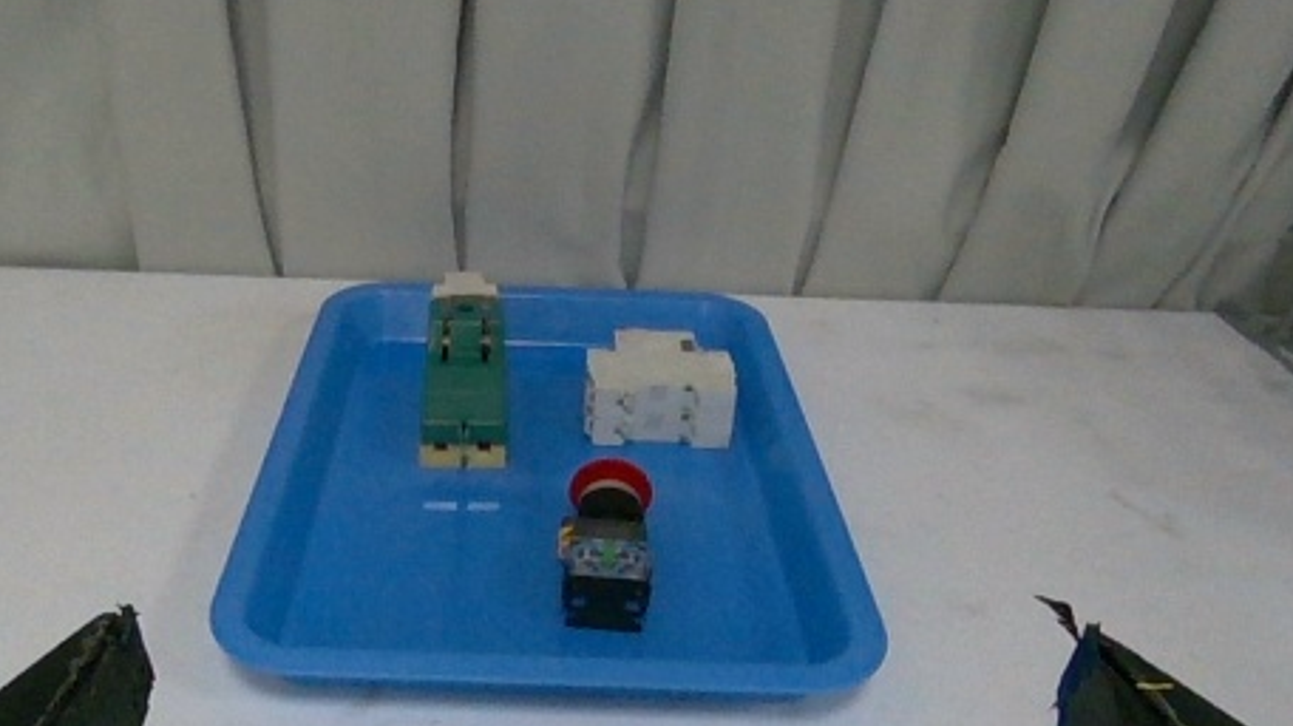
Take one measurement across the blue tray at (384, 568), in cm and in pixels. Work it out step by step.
Actual span ~ 25.7 cm
Opposite edges: (260, 481), (835, 500)
Span in pixels = sqrt((835 - 260)**2 + (500 - 481)**2) = 575 px
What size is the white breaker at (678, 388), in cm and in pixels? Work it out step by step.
Actual span ~ 7.5 cm
Opposite edges: (588, 386), (735, 390)
Span in pixels = sqrt((735 - 588)**2 + (390 - 386)**2) = 147 px
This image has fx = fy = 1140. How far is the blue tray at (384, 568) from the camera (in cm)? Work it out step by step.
Depth = focal length * actual span / span in pixels = 1140 * 25.7 / 575 = 51.0 cm
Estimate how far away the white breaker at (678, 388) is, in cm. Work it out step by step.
Depth = focal length * actual span / span in pixels = 1140 * 7.5 / 147 = 58.2 cm
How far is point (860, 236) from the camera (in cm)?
71.7
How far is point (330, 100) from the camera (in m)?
0.671
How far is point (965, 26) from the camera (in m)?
0.634
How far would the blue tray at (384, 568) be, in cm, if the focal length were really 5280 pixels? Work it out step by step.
Depth = focal length * actual span / span in pixels = 5280 * 25.7 / 575 = 236.0 cm
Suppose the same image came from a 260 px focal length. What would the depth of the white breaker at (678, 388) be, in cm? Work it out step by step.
Depth = focal length * actual span / span in pixels = 260 * 7.5 / 147 = 13.3 cm
